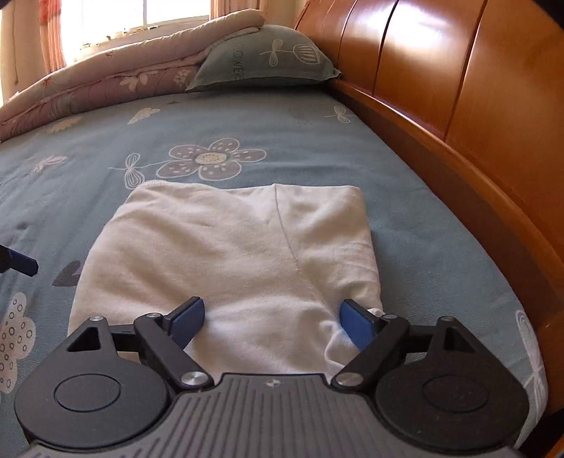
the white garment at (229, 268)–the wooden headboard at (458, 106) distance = 14 inches
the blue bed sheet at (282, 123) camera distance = 19 inches
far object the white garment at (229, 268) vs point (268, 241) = Point (268, 241)
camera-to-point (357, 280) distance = 5 inches
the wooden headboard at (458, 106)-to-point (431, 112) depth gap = 2 inches
